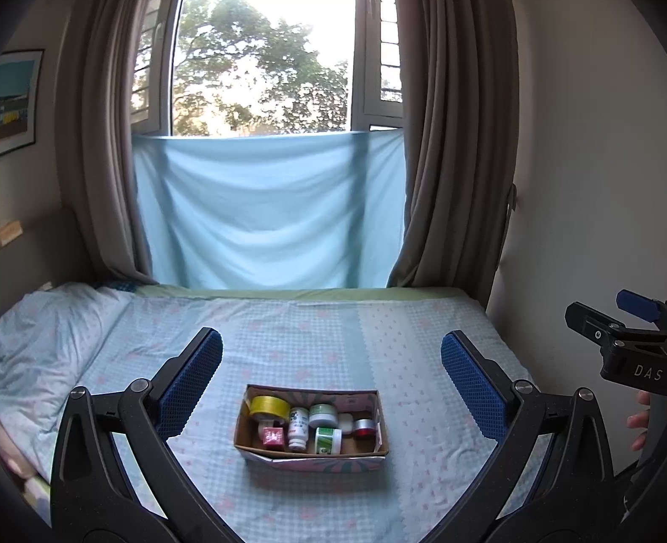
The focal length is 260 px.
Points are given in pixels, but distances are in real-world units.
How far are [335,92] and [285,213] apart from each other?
57.0cm

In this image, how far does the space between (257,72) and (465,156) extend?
0.913m

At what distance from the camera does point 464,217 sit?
3.080 feet

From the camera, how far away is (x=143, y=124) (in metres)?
0.830

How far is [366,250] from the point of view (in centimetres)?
122.2

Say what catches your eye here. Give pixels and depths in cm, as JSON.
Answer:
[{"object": "checked bedsheet", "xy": [418, 336], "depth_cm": 82.3}, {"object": "yellow tape roll", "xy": [270, 406], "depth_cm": 51.2}]

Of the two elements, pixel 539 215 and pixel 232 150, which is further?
pixel 232 150

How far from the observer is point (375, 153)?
1001 millimetres

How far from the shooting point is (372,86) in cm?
86.9

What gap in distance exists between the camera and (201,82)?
816mm

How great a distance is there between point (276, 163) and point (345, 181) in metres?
0.300

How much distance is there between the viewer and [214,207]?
41.73 inches

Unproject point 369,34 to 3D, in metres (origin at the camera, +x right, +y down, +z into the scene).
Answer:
(0.152, -0.980, 0.744)

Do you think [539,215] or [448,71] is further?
[539,215]

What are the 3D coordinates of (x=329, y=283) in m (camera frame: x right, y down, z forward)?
(-0.019, 0.059, 1.290)

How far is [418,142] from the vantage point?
0.829 meters

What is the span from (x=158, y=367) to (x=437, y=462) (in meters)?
0.819

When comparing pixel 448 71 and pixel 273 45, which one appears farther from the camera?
pixel 273 45
